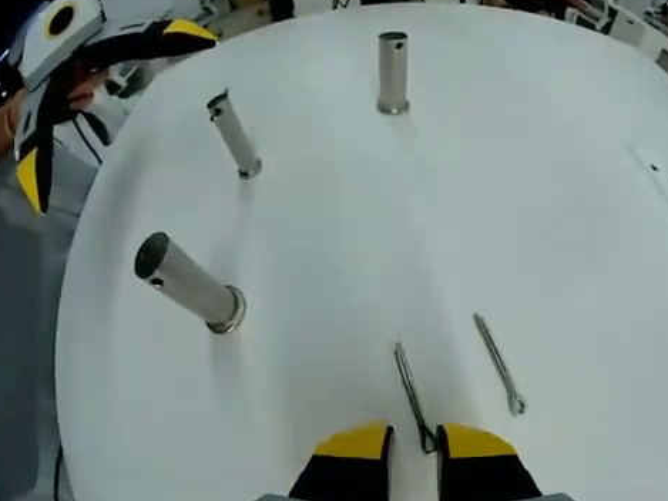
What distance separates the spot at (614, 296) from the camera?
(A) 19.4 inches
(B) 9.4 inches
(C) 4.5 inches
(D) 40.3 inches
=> C
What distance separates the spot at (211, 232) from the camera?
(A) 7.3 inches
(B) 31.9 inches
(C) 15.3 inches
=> A
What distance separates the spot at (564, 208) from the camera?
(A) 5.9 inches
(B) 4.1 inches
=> A
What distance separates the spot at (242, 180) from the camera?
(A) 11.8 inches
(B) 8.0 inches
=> B
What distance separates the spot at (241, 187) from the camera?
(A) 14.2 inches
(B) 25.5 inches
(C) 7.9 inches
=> C
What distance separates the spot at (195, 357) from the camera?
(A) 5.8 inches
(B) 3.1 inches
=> A
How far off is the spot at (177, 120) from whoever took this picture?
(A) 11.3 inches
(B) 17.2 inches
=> A
